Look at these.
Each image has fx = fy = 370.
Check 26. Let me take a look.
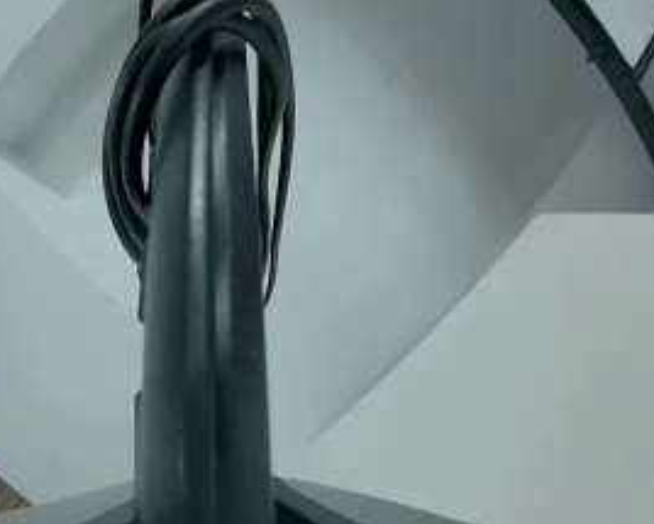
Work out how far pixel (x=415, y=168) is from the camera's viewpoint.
71.3 centimeters from the camera.

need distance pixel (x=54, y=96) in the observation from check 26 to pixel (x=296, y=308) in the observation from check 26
I get 61.5 centimeters.

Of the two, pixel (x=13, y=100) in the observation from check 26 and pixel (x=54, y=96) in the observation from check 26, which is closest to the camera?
Pixel (x=13, y=100) in the observation from check 26 is the nearer one.

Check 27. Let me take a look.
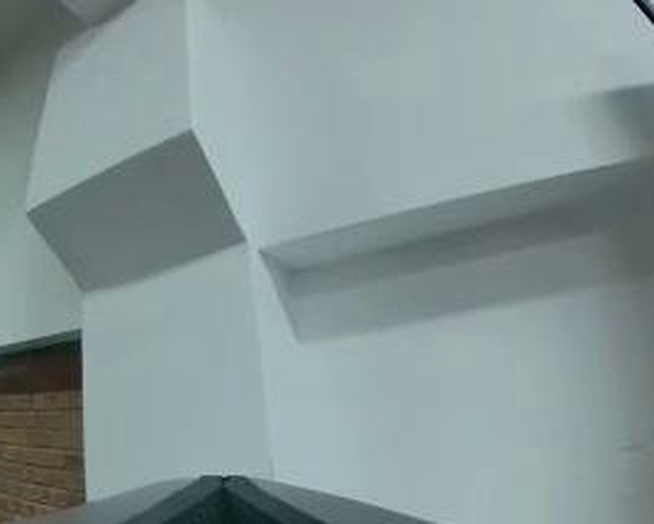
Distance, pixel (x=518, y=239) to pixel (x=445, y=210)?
Approximately 19.1 centimeters.

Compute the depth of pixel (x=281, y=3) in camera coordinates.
Around 83.4 centimeters.

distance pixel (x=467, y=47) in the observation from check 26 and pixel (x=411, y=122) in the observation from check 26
~21.9 centimeters

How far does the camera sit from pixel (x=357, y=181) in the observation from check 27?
I'd estimate 62.9 centimeters.

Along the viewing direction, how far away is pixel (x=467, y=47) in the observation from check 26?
Somewhere near 71.7 centimeters.

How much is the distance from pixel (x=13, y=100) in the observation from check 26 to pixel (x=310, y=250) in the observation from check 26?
Roughly 58.8 centimeters in a straight line.

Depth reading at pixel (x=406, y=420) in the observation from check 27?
Roughly 64.7 centimeters from the viewpoint.

